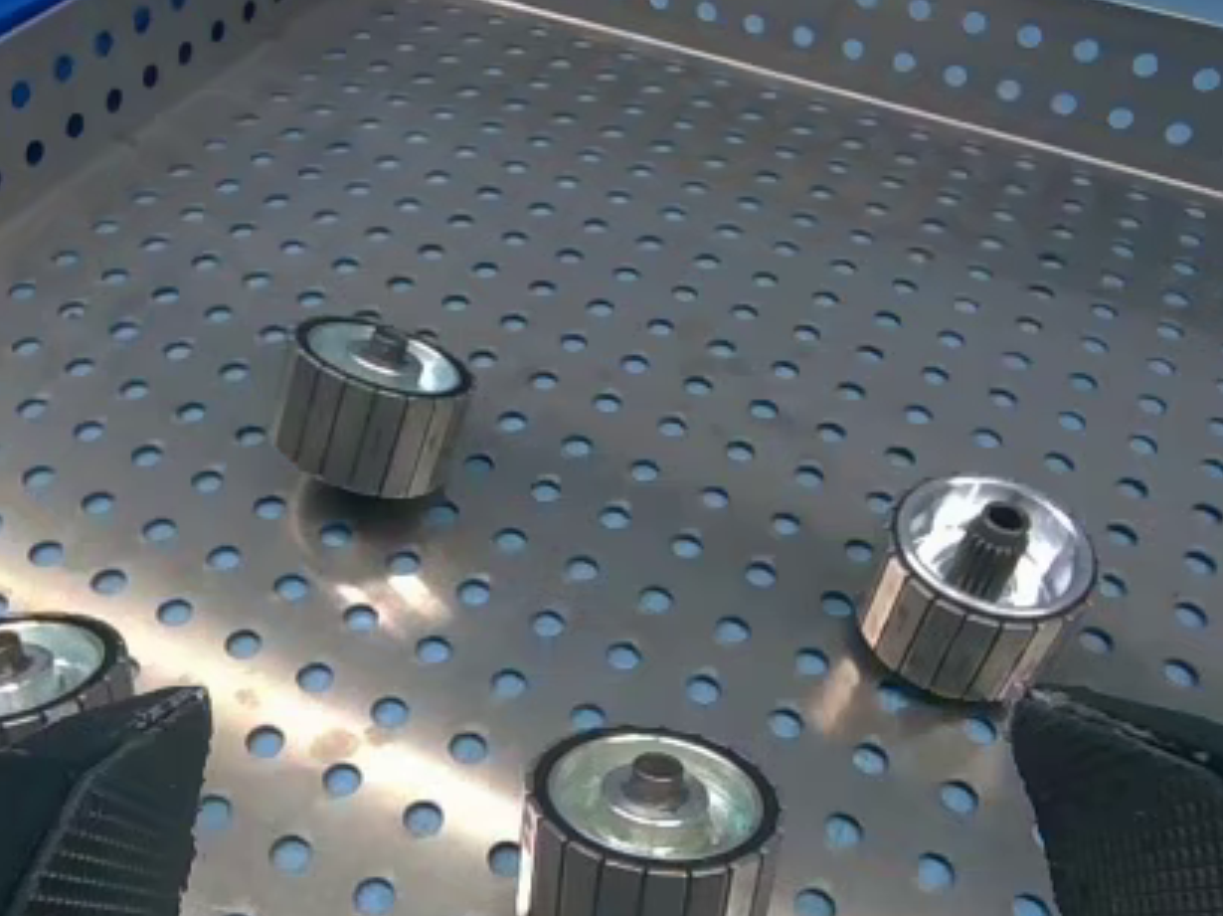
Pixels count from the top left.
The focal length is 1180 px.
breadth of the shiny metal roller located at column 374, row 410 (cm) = 3.5
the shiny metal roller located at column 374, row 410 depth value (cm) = 22.8
